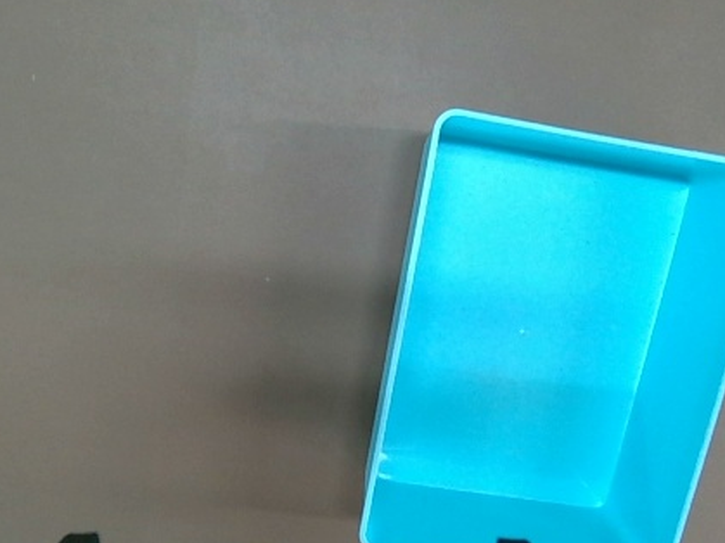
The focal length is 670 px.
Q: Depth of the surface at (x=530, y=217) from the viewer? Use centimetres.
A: 55.0 cm.
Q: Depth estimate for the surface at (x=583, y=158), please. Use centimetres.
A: 52.9 cm.
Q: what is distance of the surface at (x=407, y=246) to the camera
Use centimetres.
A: 50.8 cm.
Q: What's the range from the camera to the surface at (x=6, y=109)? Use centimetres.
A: 51.8 cm.
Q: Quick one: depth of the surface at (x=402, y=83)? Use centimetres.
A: 53.1 cm.
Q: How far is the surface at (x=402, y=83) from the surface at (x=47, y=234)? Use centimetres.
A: 30.7 cm.
